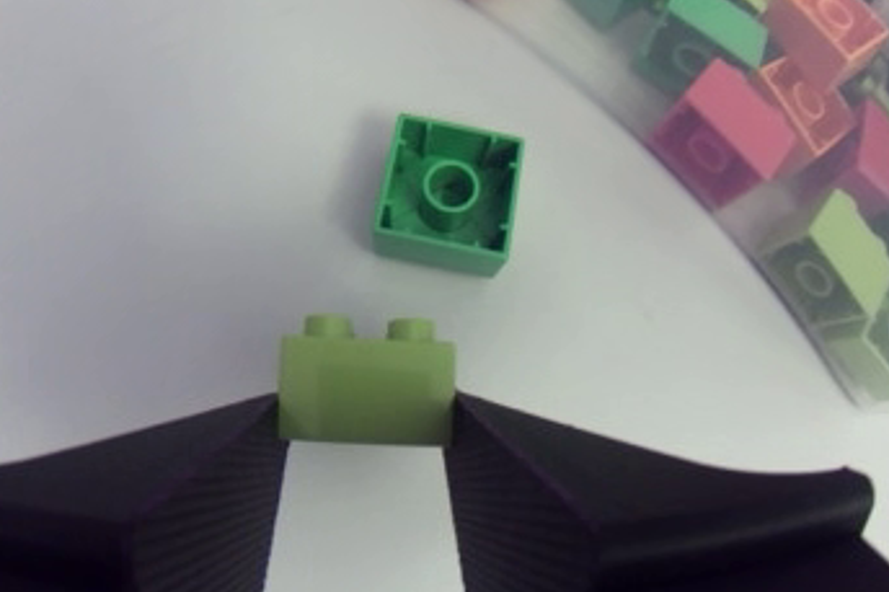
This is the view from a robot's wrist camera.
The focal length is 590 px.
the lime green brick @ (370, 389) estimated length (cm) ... 3
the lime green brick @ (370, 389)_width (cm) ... 2
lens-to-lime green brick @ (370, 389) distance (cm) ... 10
